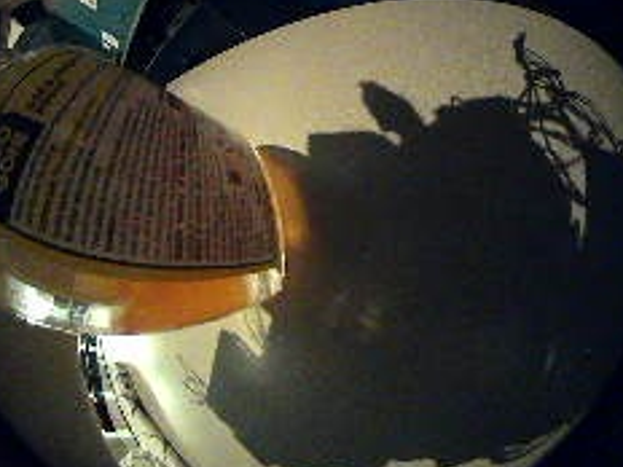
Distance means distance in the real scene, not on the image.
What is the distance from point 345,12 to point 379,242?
0.531 feet

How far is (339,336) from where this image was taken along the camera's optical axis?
7.5 centimetres

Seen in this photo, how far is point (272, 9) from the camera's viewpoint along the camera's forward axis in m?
0.532

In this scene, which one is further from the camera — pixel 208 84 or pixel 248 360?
pixel 208 84

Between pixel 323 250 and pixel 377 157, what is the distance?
0.043 m

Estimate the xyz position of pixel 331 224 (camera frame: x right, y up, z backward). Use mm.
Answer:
(8, 4, -82)

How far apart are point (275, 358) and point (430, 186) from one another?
96 millimetres

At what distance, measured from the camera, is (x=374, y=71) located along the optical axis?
0.077 meters

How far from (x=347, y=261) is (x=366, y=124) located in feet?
0.190

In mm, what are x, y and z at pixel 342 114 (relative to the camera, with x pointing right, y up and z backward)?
(16, 56, -84)

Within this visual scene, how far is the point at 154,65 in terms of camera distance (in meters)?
0.911

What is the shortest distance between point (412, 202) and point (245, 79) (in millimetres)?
169

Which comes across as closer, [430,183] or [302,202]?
[430,183]

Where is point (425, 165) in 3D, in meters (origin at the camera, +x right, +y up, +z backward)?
(0.042, 0.023, -0.065)

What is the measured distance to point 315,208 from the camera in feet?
0.284

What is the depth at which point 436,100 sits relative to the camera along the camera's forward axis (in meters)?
0.062

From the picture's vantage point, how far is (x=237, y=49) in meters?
0.164

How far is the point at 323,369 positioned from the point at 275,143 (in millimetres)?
112

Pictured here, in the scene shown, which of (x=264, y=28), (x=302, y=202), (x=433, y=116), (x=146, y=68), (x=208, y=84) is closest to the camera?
(x=433, y=116)

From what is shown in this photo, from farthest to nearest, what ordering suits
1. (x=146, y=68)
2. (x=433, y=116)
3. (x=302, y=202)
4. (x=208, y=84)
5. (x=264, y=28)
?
(x=146, y=68) > (x=264, y=28) > (x=208, y=84) > (x=302, y=202) > (x=433, y=116)

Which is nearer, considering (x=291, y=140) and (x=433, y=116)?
(x=433, y=116)

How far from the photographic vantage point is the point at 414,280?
64 mm

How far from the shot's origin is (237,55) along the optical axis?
159mm
